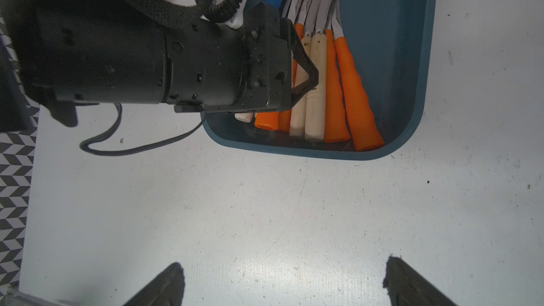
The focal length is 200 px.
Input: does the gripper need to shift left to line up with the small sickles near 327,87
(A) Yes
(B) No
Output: B
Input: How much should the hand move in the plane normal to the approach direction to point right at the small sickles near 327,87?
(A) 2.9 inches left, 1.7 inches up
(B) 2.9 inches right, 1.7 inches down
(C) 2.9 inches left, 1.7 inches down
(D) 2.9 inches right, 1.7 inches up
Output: D
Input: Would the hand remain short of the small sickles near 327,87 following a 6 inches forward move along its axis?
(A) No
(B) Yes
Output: B
